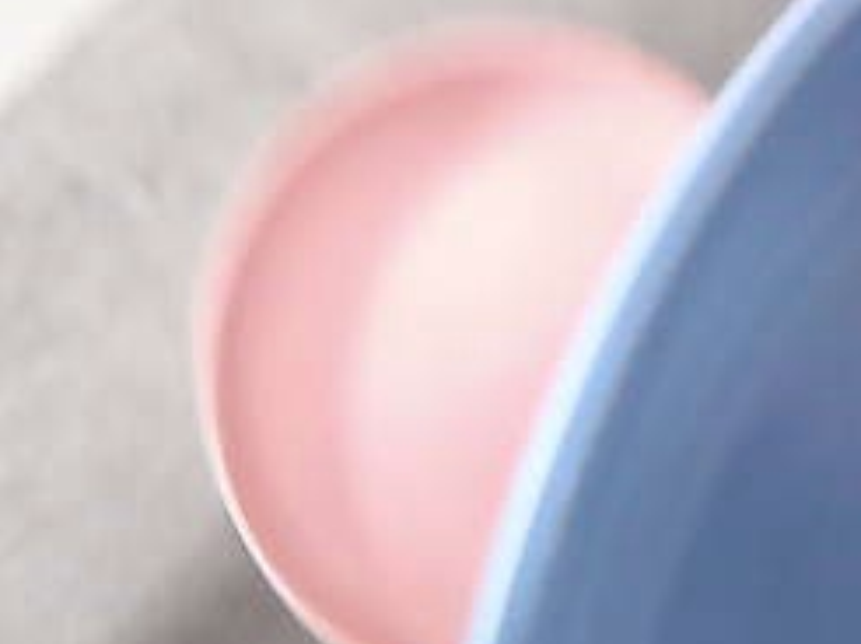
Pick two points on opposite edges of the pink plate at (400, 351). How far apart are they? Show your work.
True span ≈ 19.6 cm
Edge pixels: (277, 594), (524, 25)
Span in pixels = sqrt((524 - 277)^2 + (594 - 25)^2) = 620 px
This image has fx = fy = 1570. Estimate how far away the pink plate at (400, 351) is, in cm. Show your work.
Distance from the camera = focal length * true span / span in pixels = 1570 * 19.6 / 620 = 49.6 cm
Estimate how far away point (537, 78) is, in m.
0.502
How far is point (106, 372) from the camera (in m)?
0.714
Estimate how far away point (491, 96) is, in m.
0.504
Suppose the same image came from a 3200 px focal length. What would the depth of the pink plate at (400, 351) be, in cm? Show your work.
Distance from the camera = focal length * true span / span in pixels = 3200 * 19.6 / 620 = 101.2 cm
